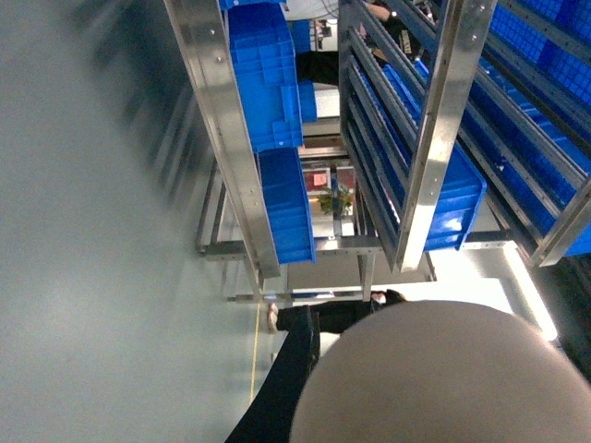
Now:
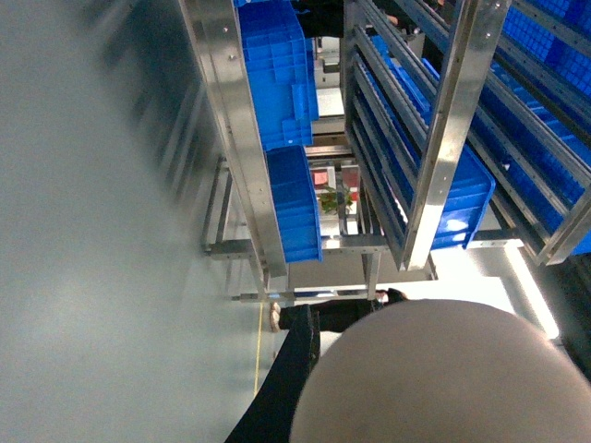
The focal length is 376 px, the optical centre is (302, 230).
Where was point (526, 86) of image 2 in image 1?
[519, 87]
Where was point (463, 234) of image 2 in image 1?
[455, 236]
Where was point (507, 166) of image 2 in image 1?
[501, 168]
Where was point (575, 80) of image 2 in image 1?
[567, 82]
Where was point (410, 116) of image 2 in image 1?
[401, 118]
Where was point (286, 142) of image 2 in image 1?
[277, 144]
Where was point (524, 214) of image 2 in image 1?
[518, 216]
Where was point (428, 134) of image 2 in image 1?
[418, 135]
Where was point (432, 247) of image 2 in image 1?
[425, 249]
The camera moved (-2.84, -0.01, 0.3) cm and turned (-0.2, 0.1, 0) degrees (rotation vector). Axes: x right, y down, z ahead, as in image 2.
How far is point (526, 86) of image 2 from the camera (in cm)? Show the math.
In image 1: (519, 87)
Lens distortion: small
Without the rotation = (519, 87) rotated by (0.2, -0.1, 0) degrees = (518, 86)
Disparity in x = 518 - 526 = -8 px, too small to triangulate
Depth by eye ~ 140.7 cm
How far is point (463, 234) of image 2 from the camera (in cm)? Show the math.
In image 1: (455, 236)
Lens distortion: small
Without the rotation = (455, 236) rotated by (0.2, -0.1, 0) degrees = (454, 235)
Disparity in x = 454 - 463 = -9 px, too small to triangulate
Depth by eye ~ 133.6 cm
